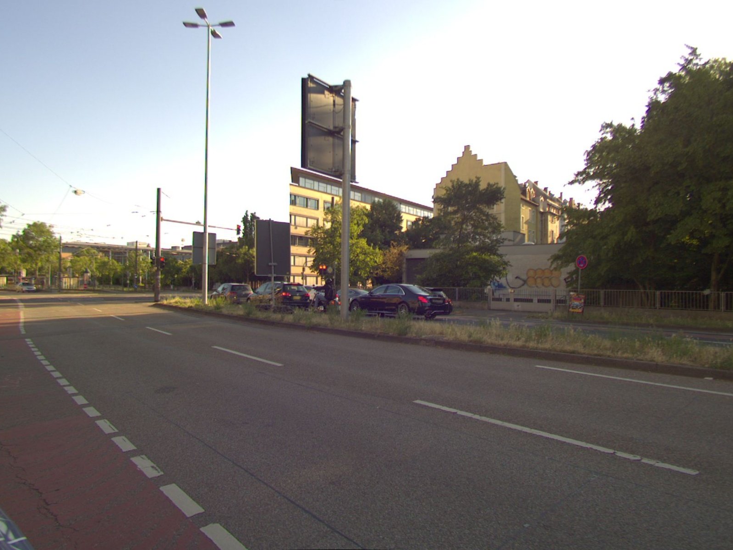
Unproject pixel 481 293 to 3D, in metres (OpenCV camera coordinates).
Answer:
(7.54, 1.15, 30.65)

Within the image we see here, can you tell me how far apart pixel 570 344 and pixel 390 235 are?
47910mm

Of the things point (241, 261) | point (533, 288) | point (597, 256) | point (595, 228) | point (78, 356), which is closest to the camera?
point (78, 356)

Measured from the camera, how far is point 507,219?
69405 mm

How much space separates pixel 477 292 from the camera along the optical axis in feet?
98.4

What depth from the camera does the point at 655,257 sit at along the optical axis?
75.4 ft

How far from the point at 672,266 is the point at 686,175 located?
4.24m

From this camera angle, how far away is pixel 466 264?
3066 centimetres

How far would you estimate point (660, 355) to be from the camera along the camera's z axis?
8069 millimetres

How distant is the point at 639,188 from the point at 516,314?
9.01 meters

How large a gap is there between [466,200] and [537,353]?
2355 centimetres

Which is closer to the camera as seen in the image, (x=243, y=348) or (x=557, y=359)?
(x=557, y=359)

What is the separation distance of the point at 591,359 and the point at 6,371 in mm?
10072

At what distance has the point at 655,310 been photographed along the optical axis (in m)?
22.5

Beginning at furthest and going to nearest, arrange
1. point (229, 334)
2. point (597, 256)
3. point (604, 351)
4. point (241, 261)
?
point (241, 261) > point (597, 256) > point (229, 334) > point (604, 351)

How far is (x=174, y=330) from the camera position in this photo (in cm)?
1429

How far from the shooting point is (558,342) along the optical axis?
9.38m

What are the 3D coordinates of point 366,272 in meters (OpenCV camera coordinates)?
(-0.04, -0.23, 46.00)

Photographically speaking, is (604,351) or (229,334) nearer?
(604,351)

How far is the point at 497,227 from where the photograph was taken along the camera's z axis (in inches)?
1292

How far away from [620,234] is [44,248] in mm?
81756

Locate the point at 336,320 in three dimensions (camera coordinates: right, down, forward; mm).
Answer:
(-866, 1274, 13204)

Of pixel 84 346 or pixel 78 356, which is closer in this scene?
pixel 78 356
